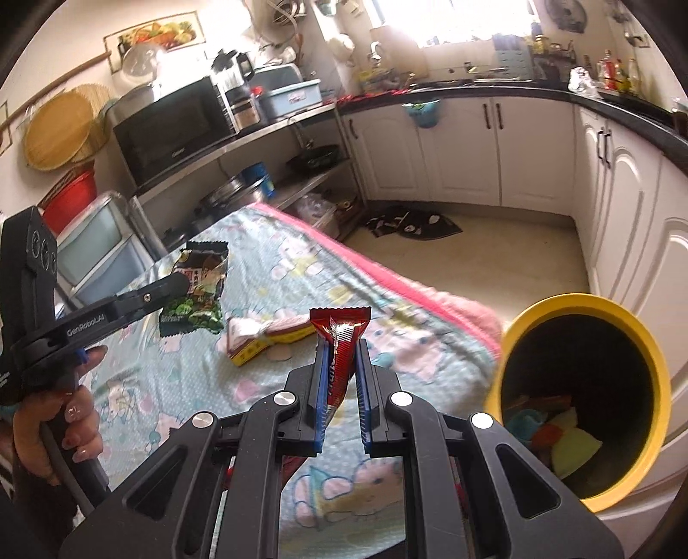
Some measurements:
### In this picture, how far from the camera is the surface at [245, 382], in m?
About 0.259 meters.

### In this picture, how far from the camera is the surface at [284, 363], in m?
About 0.267 meters.

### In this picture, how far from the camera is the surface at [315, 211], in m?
About 1.292 meters.

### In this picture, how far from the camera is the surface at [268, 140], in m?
About 1.416 meters.

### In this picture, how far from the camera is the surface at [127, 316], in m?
About 0.126 meters.

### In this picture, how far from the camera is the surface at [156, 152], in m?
About 0.643 meters.

